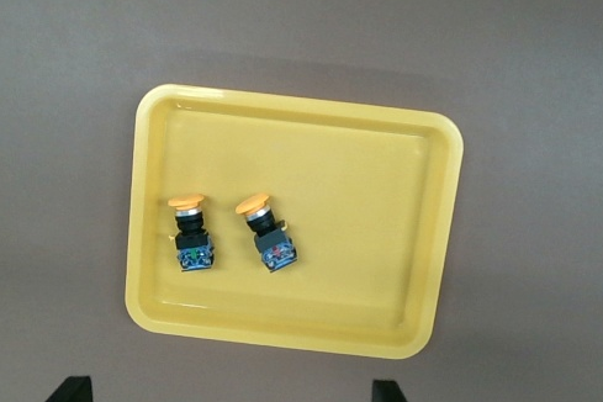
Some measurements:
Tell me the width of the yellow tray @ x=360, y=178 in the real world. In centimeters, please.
33.0
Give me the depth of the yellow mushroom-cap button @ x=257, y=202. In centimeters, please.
49.0
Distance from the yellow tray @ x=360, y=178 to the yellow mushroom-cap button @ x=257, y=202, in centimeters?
11.7
